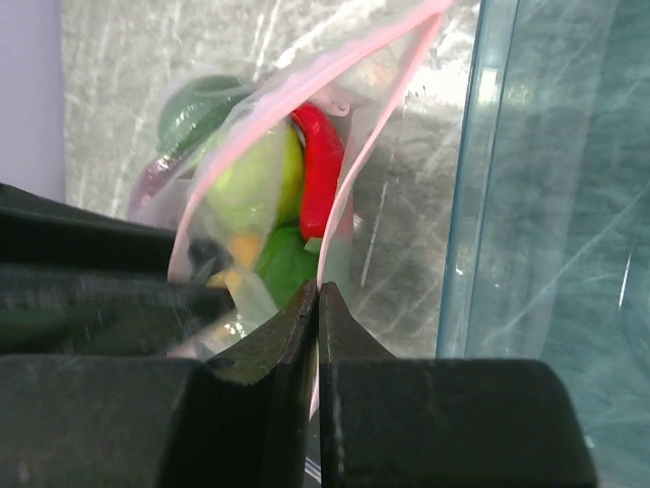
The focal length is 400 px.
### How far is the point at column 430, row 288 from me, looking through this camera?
about 28.4 centimetres

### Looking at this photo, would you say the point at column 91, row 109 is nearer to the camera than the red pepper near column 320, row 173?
no

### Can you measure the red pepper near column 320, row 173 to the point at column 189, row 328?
about 13.0 centimetres

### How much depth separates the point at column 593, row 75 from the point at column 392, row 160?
about 7.3 centimetres

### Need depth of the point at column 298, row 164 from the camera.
about 24.4 centimetres

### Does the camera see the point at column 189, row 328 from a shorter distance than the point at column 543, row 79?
yes

